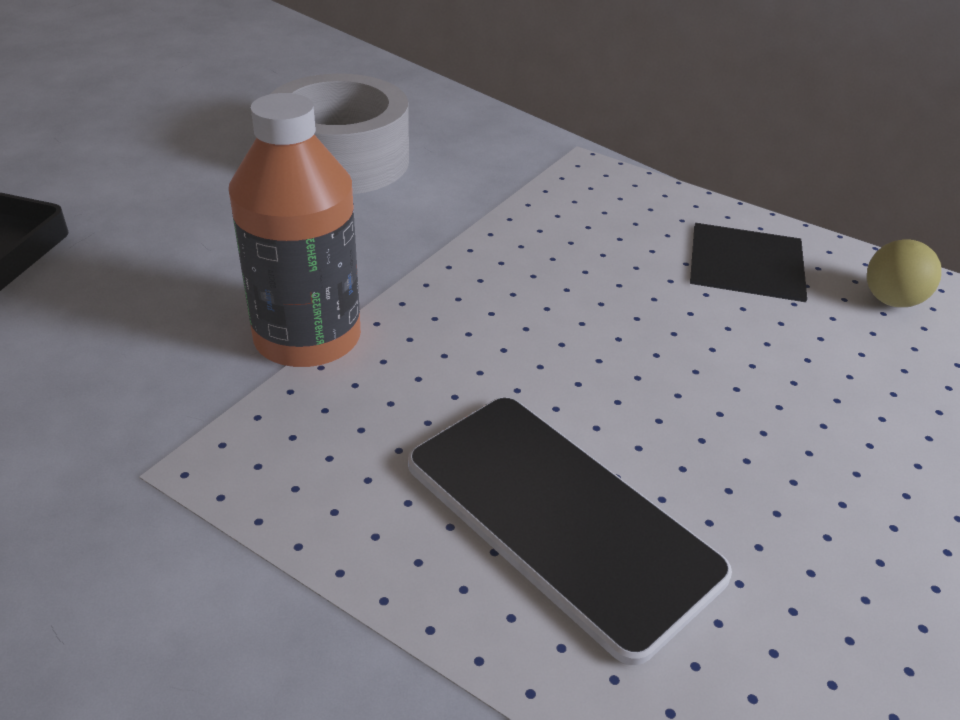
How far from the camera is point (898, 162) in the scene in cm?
79.9

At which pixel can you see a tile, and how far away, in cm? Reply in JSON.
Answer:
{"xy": [748, 262], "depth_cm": 59.4}

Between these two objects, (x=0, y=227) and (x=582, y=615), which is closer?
(x=582, y=615)

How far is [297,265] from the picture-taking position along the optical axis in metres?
0.454

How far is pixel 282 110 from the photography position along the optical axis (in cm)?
42.7

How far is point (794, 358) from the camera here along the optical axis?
1.715ft

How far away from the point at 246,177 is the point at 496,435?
0.591 ft

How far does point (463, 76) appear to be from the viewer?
113.8cm

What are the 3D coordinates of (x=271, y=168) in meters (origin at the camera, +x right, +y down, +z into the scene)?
(-0.102, -0.094, 0.432)

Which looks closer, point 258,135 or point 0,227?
point 258,135

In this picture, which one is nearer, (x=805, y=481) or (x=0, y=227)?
(x=805, y=481)

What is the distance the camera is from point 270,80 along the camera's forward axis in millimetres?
793

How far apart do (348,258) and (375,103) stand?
256 mm

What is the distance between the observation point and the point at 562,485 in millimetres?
429

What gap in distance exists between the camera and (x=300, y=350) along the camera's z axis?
0.491 m

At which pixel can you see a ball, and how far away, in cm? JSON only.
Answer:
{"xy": [904, 273], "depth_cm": 53.8}

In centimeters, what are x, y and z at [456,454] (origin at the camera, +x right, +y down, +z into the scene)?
(-1.2, 4.7, 44.1)

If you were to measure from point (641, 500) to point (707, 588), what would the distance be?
0.054 metres

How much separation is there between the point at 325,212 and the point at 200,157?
28.7cm
